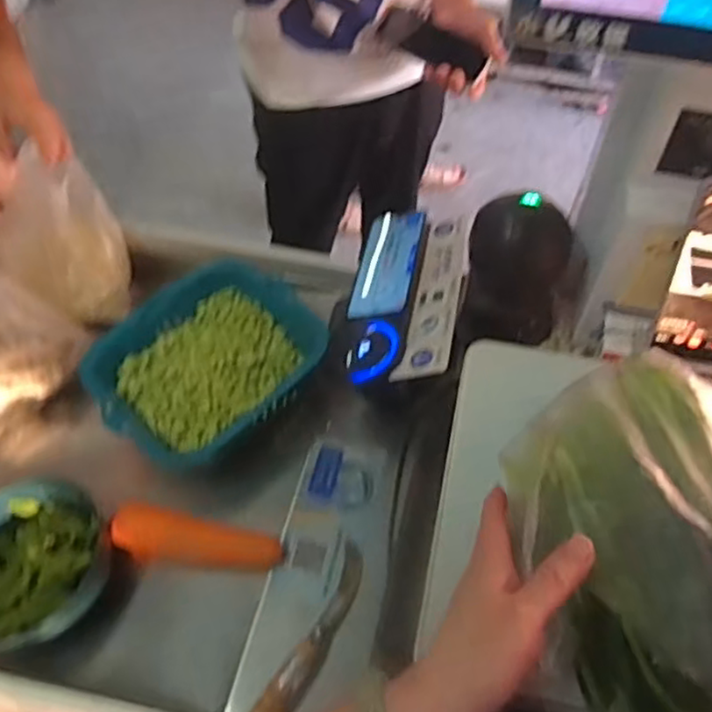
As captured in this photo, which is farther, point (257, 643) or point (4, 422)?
point (4, 422)

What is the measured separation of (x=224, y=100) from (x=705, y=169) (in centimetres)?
222.8

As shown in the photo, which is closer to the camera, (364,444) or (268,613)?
(268,613)

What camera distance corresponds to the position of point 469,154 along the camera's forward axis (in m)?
2.378

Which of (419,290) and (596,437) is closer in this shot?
(596,437)

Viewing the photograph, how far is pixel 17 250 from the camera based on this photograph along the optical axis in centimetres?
82.6

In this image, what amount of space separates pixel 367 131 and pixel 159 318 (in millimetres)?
535

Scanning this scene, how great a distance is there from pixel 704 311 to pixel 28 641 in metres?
0.649

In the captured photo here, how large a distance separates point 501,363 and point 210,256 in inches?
22.13

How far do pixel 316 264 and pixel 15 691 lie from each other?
56.5 centimetres

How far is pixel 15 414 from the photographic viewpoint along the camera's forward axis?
2.867 ft

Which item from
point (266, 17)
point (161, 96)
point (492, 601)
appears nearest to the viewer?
point (492, 601)

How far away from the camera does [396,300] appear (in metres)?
0.739

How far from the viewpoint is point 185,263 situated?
964 millimetres

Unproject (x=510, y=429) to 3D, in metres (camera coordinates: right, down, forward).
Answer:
(0.112, 0.052, 0.477)

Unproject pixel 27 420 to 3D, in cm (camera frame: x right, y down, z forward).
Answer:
(-40.7, 7.9, 88.0)

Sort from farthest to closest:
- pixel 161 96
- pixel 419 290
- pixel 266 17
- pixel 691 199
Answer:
pixel 161 96, pixel 266 17, pixel 419 290, pixel 691 199

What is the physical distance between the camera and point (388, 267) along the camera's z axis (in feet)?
2.489

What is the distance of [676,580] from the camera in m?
0.347

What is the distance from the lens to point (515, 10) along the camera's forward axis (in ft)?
1.321

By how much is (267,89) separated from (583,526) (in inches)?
35.82

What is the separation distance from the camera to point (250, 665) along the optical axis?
61.5 centimetres

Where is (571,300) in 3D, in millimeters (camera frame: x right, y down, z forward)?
(224, -58, 682)
